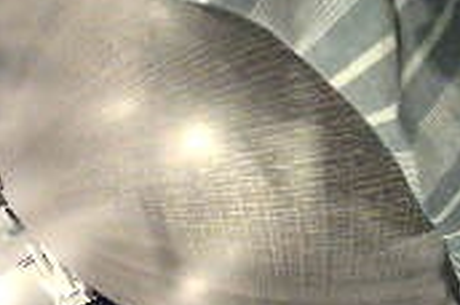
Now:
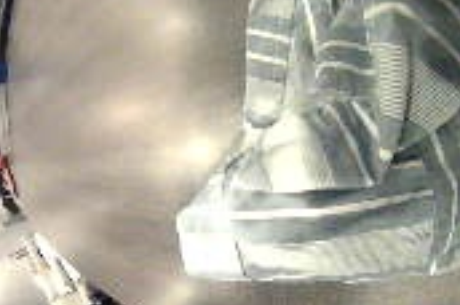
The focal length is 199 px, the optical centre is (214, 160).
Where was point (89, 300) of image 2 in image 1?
[87, 298]
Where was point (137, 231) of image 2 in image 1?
[50, 151]
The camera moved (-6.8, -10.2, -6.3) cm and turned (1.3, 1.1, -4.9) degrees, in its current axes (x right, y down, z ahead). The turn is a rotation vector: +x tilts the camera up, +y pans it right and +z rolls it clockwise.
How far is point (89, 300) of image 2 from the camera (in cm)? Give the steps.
In image 1: (87, 298)
Lens distortion: too large to triangulate
Estimated depth: about 96.5 cm
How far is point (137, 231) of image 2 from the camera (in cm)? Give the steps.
In image 1: (50, 151)
Lens distortion: too large to triangulate
Estimated depth: about 21.7 cm
